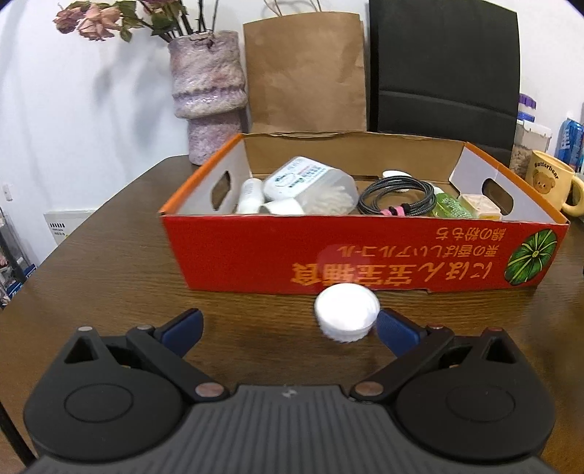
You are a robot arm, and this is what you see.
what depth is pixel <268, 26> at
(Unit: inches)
14.1
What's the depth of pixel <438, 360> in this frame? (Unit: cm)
7.5
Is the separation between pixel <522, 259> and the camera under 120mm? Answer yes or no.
No.
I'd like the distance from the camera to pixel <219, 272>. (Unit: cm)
19.0
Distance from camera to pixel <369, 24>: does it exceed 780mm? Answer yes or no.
No.
